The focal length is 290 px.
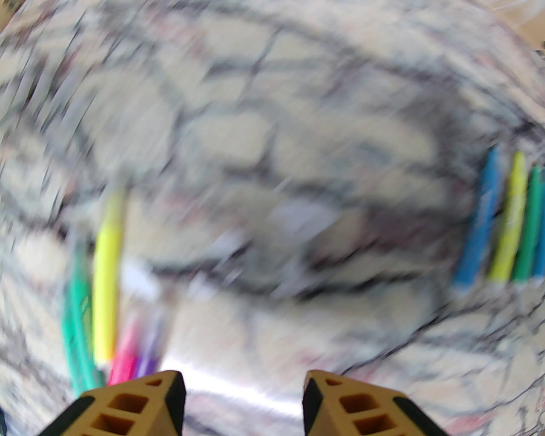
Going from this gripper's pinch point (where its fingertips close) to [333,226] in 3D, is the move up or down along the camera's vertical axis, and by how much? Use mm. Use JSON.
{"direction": "up", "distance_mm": 45}

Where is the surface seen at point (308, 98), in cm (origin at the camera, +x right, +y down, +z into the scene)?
(4.2, -8.2, 17.6)

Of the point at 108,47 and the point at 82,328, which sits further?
the point at 108,47

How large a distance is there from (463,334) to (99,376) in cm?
26.4

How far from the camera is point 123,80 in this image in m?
0.20

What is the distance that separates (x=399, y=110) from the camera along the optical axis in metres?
0.17

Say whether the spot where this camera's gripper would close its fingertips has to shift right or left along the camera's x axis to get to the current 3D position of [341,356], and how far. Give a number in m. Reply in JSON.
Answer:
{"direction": "right", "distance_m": 0.057}

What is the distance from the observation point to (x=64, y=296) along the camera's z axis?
0.557 ft

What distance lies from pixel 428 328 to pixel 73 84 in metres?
0.35

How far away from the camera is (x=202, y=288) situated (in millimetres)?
169

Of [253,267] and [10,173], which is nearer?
[253,267]

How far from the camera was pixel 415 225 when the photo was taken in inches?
6.23

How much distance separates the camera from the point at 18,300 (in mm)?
186

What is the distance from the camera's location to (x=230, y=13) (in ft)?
0.63

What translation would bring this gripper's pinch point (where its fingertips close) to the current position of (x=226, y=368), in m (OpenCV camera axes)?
(-0.014, 0.043, 0.072)

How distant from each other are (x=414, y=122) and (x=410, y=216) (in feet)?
0.23

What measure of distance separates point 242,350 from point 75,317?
0.12 meters

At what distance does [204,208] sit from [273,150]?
0.182ft

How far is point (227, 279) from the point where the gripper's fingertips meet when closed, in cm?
8.1

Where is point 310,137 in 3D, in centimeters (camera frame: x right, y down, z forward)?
(4.1, -5.2, 17.3)

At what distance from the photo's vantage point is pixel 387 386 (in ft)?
0.48

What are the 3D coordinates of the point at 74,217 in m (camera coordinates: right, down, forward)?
(-0.128, -0.002, 0.186)

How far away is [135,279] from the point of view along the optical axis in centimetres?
17.5

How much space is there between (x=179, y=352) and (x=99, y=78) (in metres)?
0.23
